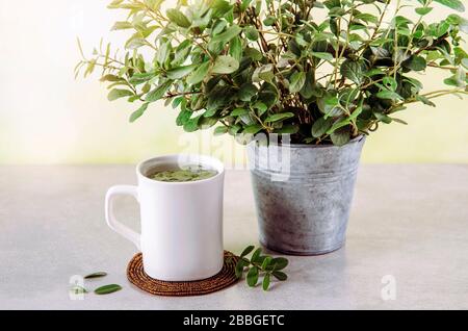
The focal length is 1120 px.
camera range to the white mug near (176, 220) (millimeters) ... 1077
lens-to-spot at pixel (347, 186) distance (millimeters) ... 1147
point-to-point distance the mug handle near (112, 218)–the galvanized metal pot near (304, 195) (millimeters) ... 195
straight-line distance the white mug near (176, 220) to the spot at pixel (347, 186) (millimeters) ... 189
